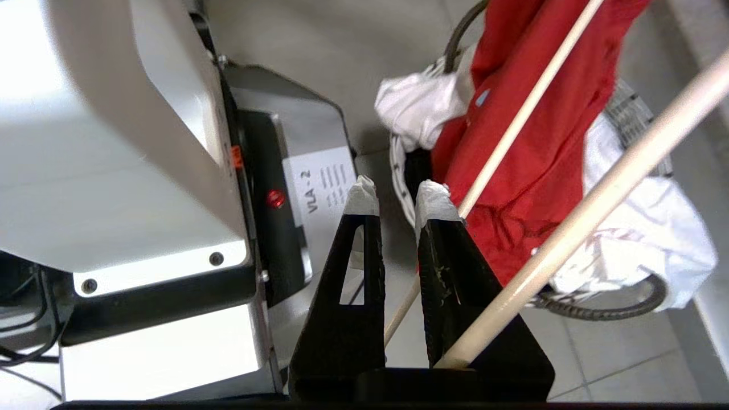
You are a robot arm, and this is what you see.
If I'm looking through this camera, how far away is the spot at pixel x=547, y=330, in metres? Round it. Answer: It's about 0.78 m away.
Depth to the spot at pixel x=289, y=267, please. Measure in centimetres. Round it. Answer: The spot at pixel x=289, y=267 sits about 51 cm away.
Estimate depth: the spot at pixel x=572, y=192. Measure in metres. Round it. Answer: 0.43 m, roughly.
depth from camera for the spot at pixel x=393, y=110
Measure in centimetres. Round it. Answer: The camera is 47 cm from the spot at pixel x=393, y=110.
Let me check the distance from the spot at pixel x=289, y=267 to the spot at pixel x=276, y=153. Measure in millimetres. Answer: approx 166 mm
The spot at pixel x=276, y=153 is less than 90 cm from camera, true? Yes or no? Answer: Yes.
